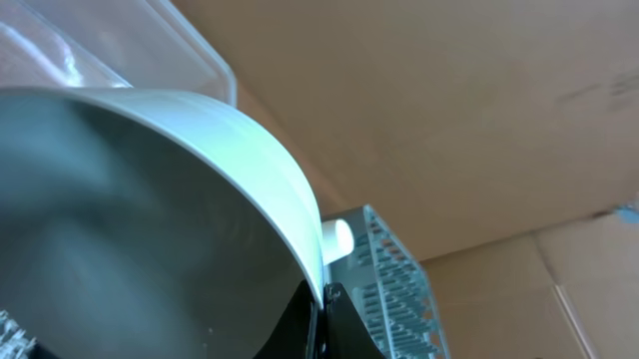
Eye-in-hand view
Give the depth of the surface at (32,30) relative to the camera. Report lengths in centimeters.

27.5 centimeters.

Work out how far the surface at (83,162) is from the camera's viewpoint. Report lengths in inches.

4.4 inches.

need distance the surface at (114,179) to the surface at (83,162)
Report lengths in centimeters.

1.3 centimeters.

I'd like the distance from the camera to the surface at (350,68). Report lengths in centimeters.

58.9 centimeters.

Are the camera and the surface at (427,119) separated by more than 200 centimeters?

Nope.

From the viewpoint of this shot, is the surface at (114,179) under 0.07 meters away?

Nope.

